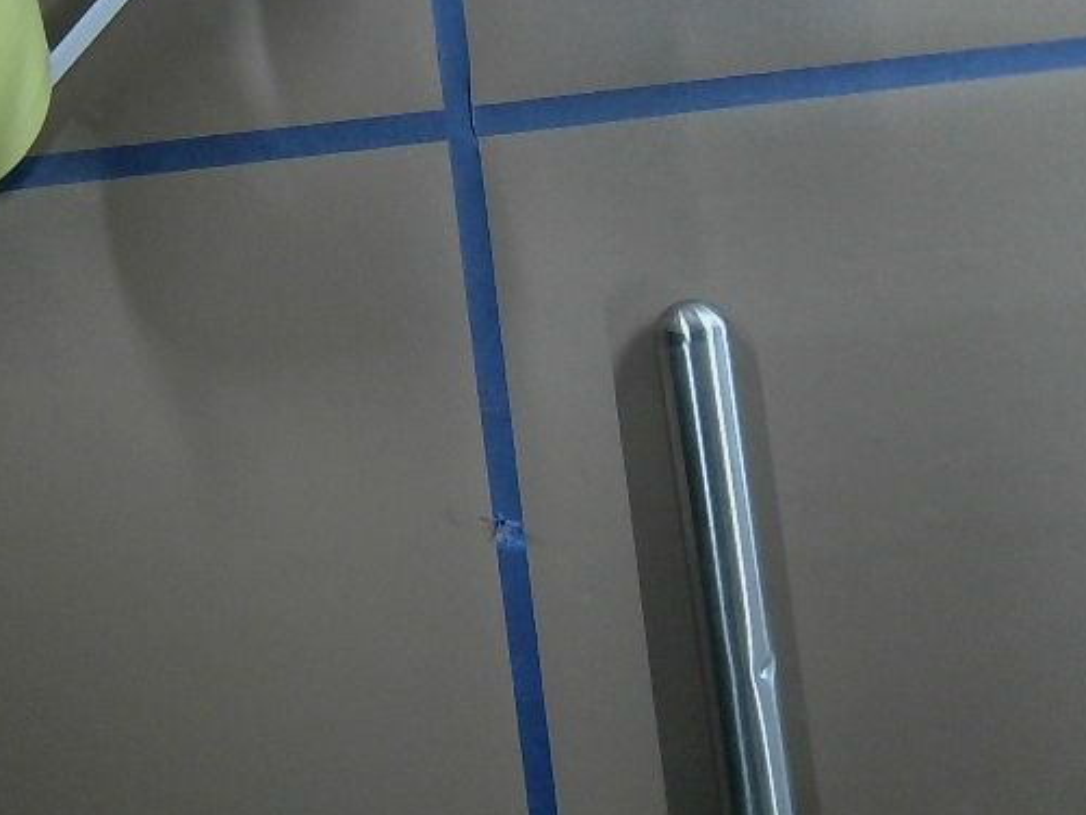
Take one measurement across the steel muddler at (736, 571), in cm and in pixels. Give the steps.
Real size: about 2.0 cm
Opposite edges: (698, 576), (761, 568)
Size in pixels = sqrt((761 - 698)^2 + (576 - 568)^2) = 64 px
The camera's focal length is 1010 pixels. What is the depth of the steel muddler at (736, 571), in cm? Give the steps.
Distance from the camera = focal length * real size / size in pixels = 1010 * 2.0 / 64 = 31.6 cm
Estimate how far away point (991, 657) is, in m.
0.34
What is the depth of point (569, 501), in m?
0.33
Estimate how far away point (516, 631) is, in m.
0.33
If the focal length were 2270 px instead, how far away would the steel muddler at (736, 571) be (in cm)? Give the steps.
Distance from the camera = focal length * real size / size in pixels = 2270 * 2.0 / 64 = 70.9 cm
